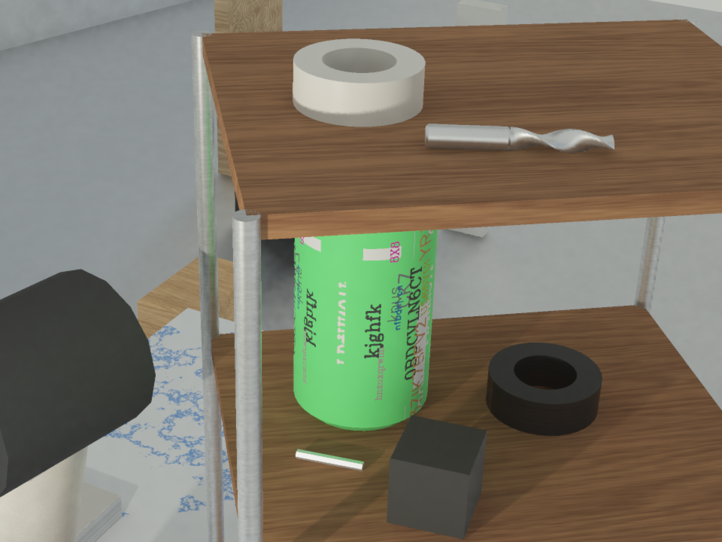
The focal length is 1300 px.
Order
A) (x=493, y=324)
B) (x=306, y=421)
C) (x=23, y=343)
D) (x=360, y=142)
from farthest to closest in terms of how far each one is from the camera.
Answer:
(x=493, y=324)
(x=306, y=421)
(x=23, y=343)
(x=360, y=142)

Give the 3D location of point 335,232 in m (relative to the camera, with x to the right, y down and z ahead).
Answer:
(-0.009, -0.014, 0.471)

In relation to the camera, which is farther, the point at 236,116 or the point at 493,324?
the point at 493,324

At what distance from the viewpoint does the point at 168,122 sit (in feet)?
12.04

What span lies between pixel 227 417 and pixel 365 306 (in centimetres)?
10.1

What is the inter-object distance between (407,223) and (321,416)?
190 mm

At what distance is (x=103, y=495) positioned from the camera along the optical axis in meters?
1.11

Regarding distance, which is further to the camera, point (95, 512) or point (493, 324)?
point (95, 512)

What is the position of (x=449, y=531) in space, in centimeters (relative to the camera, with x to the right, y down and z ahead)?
(3.9, 11.4, 57.3)

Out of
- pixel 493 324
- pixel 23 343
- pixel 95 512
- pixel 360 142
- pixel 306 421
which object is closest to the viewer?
pixel 360 142

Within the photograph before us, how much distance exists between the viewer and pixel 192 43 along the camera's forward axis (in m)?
0.64

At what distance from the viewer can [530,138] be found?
514mm

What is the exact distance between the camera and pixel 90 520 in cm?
108.4

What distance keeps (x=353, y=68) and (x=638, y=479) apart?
0.23 meters

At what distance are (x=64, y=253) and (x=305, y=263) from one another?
2442 mm

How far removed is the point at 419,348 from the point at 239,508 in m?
0.14

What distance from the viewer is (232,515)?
1133 millimetres

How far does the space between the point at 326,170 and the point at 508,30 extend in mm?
198

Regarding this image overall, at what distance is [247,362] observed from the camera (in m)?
0.48

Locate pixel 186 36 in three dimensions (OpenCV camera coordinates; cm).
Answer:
(-57.9, -78.0, 433.2)

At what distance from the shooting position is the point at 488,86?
1.914 feet

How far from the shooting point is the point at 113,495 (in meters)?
1.11

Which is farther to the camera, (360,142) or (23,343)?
(23,343)
